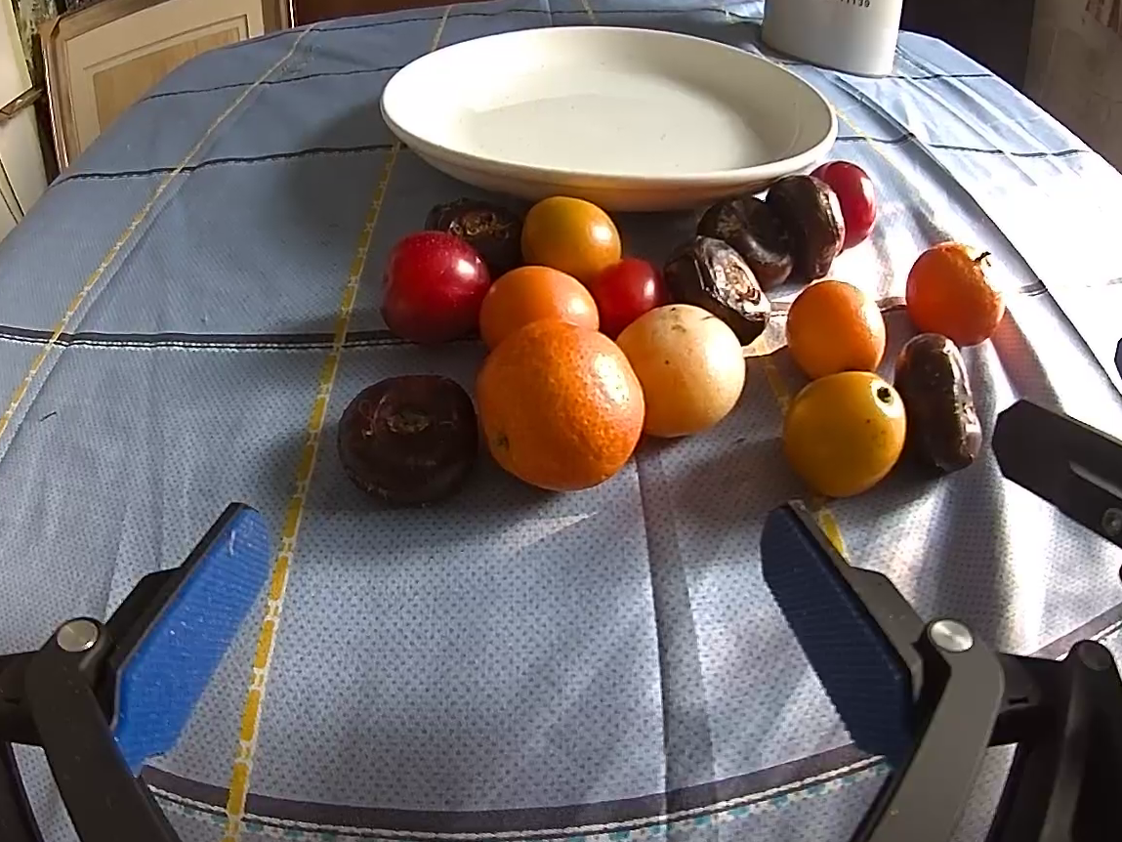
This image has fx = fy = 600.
Query: I'm wondering how far the white plate at 622,120 is from the dark wrinkled fruit at 411,433.
a. 0.25 metres
b. 0.44 metres
Result: a. 0.25 metres
Query: closest to cam between the white plate and the dark wrinkled fruit at 411,433?
a. the dark wrinkled fruit
b. the white plate
Result: a. the dark wrinkled fruit
Query: Would the large orange at 558,398 go between two walls 0.1 metres apart?
a. No
b. Yes
Result: b. Yes
Query: Work out how far the pale round fruit at 687,357 is from the camera's viewpoint.
a. 0.23 metres
b. 0.17 metres
c. 0.46 metres
d. 0.33 metres
Result: b. 0.17 metres
